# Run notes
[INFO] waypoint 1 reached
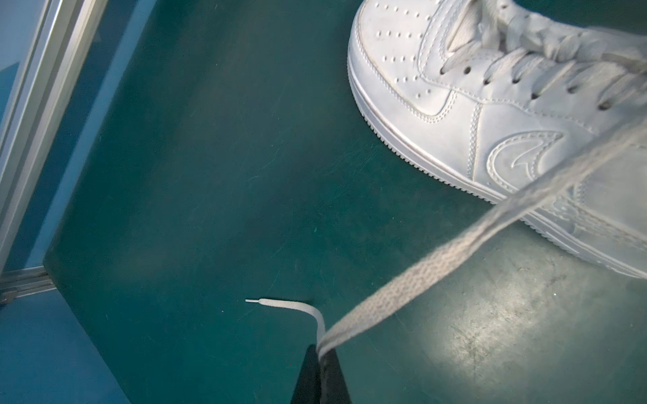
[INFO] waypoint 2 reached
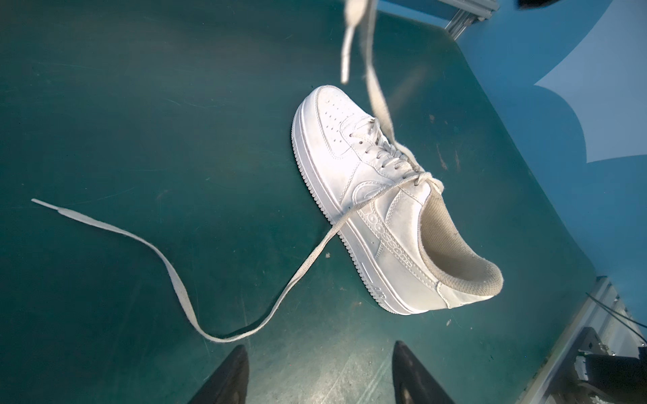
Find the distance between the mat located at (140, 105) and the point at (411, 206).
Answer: 28.0 cm
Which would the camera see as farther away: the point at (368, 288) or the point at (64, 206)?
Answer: the point at (368, 288)
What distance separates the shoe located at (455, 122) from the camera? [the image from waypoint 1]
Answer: 14.9 cm
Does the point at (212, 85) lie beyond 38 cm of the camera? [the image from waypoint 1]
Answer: no
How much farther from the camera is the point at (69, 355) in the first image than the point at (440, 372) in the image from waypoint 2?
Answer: 9.8 cm
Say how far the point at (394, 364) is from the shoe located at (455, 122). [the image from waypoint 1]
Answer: 20.5 cm
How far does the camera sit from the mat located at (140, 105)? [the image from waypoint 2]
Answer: 22.6 cm
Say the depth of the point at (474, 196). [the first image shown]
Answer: 19.4 cm
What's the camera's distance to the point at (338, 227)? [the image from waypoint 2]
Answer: 25.4 cm
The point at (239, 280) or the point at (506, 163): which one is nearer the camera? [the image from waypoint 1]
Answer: the point at (506, 163)
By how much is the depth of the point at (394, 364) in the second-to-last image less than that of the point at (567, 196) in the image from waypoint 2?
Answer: 31.2 cm
